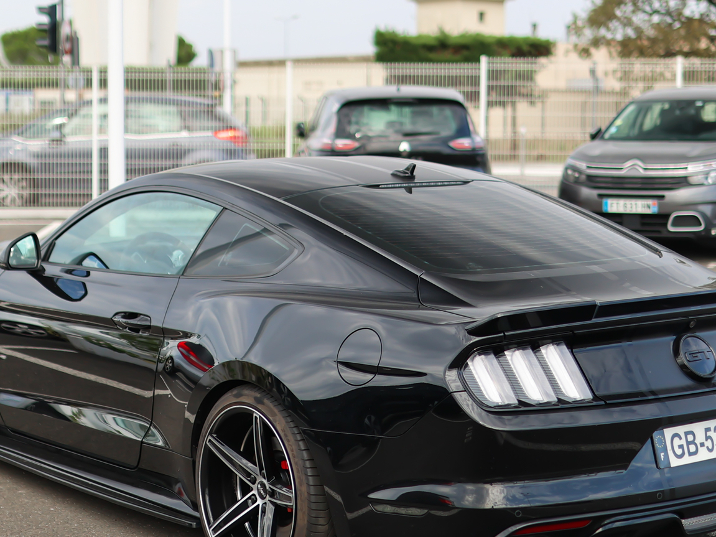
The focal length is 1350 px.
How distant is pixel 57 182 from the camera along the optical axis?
1872cm

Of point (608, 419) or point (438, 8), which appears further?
point (438, 8)

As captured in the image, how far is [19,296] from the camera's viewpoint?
17.3 ft

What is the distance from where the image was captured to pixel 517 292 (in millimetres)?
3996

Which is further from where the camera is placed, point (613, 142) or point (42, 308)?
point (613, 142)

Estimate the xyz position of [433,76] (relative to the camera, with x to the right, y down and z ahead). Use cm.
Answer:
(114, -290, 2042)

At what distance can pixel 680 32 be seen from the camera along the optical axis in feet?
134

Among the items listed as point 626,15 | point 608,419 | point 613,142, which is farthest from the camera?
point 626,15

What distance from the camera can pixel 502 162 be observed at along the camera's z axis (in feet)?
68.9

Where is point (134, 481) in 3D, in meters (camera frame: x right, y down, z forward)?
(-0.78, 0.74, 4.66)

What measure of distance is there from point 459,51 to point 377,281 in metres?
50.0

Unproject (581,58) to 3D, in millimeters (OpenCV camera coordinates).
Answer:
(7377, -6958, 44750)

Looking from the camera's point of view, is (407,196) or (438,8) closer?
(407,196)

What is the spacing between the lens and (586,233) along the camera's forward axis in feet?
15.7

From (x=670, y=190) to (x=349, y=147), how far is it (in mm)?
3469

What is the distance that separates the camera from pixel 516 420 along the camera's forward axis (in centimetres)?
361

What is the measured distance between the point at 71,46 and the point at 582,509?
88.6ft

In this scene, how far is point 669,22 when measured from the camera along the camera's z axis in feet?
136

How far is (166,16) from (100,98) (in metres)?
33.7

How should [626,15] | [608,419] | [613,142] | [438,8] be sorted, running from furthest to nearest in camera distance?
[438,8]
[626,15]
[613,142]
[608,419]

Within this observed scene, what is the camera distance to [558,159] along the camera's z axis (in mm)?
21021

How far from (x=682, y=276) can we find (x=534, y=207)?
0.75 m

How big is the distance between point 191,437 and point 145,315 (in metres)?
0.50
